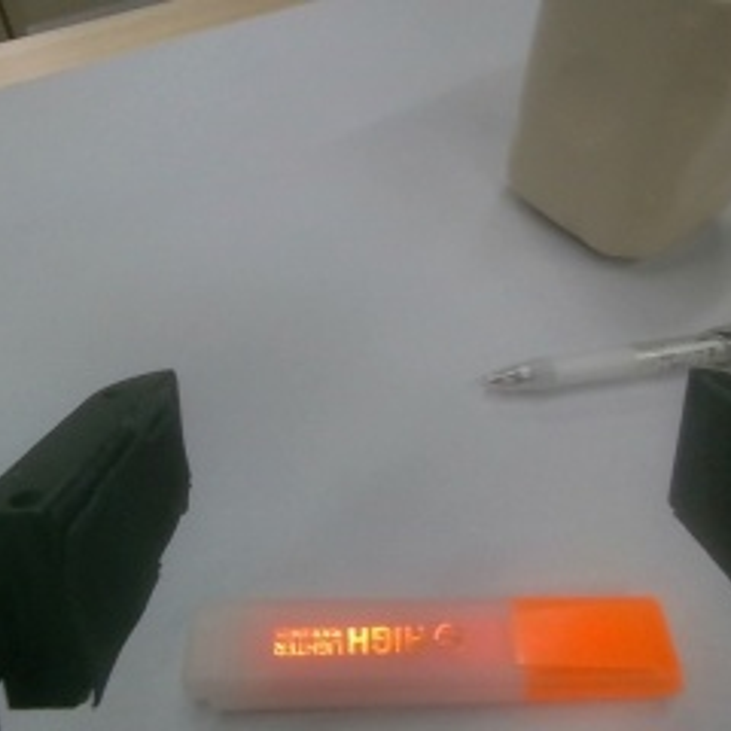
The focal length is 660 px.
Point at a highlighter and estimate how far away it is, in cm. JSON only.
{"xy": [437, 650], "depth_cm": 16.1}
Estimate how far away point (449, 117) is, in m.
0.35
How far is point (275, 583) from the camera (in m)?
0.18
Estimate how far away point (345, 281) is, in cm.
26.4
